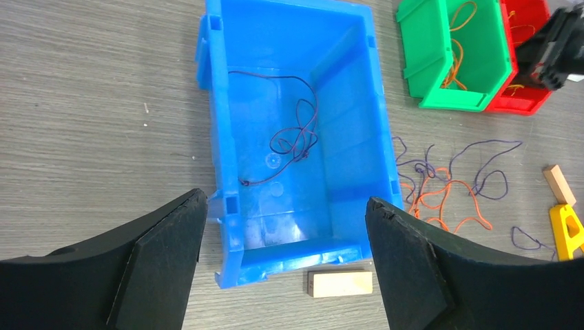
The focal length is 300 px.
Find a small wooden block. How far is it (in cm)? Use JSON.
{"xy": [346, 283], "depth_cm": 32.9}
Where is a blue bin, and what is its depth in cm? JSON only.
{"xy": [290, 218], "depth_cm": 33.2}
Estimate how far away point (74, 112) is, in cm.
27.3
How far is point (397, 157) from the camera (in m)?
0.40
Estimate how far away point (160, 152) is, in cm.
29.5
